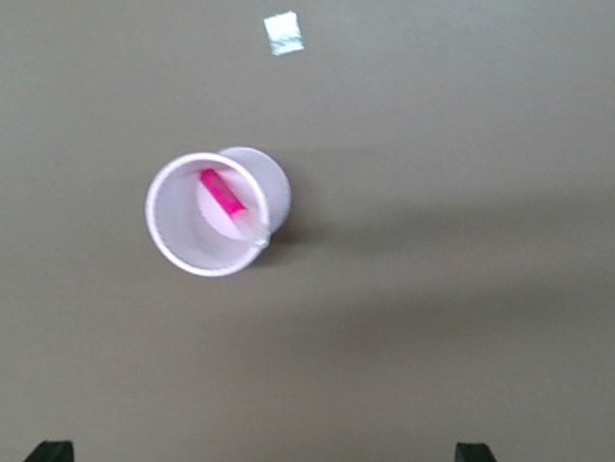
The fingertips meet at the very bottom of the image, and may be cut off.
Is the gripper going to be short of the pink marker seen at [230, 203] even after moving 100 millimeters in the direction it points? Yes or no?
Yes.

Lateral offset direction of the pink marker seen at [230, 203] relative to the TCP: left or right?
Should be left.

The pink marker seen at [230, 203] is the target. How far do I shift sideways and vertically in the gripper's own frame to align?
Shift 49 millimeters left and 42 millimeters up.

